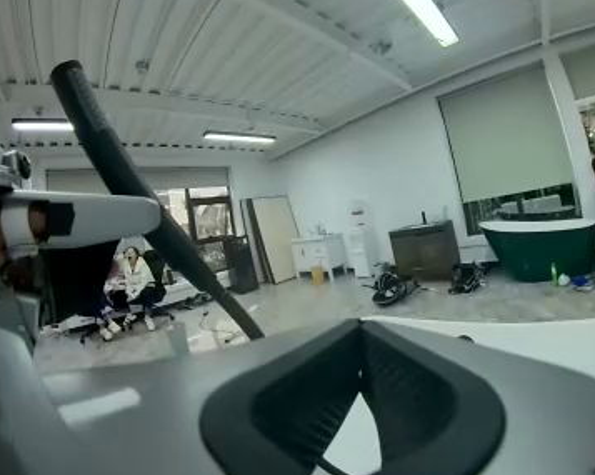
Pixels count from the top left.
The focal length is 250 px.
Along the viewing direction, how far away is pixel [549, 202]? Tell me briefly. Around 2.07 meters.
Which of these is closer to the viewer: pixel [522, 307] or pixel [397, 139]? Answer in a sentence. I'd say pixel [522, 307].
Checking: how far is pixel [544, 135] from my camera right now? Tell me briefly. 1.90 meters from the camera.
